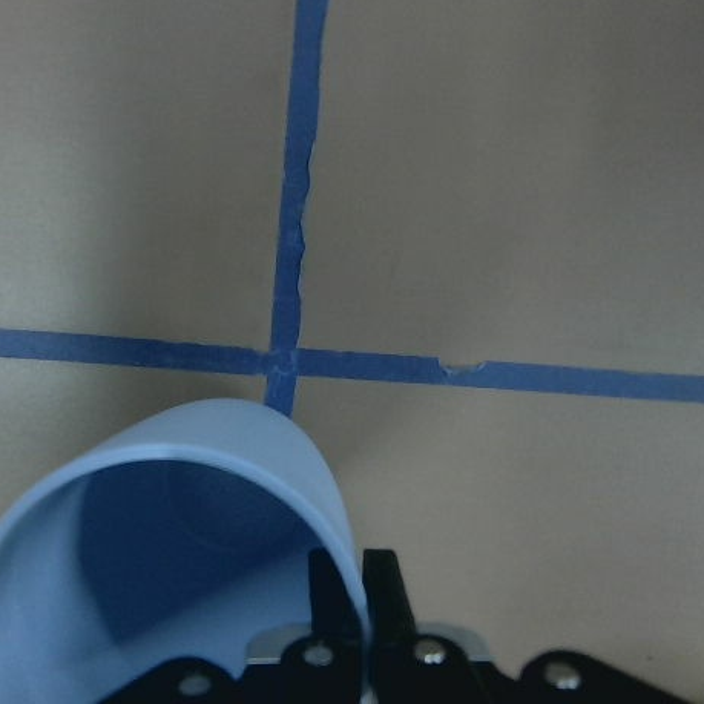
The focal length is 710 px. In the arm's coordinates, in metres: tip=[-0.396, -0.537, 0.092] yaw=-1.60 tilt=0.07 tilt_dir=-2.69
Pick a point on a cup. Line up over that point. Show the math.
Cup: pixel (161, 546)
Going straight down, the gripper lands at: (331, 487)
Error right in the image ~ -0.054 m
Error up in the image ~ -0.018 m
Image right, in the arm's axes = (cos(yaw), sin(yaw)) = (cos(-1.60), sin(-1.60)) = (-0.029, -1.000)
Image up, in the arm's axes = (-sin(yaw), cos(yaw)) = (1.000, -0.029)
Move = error right * image right + error up * image up = -0.054 * (-0.029, -1.000) + (-0.018) * (1.000, -0.029) = (-0.016, 0.055) m
New position = tip + move = (-0.396, -0.537) + (-0.016, 0.055) = (-0.412, -0.482) m
Distance to move = sqrt((-0.016)**2 + 0.055**2) = 0.057 m
Lined up before the move (within 0.02 m)? 0.057 >= 0.02, so no
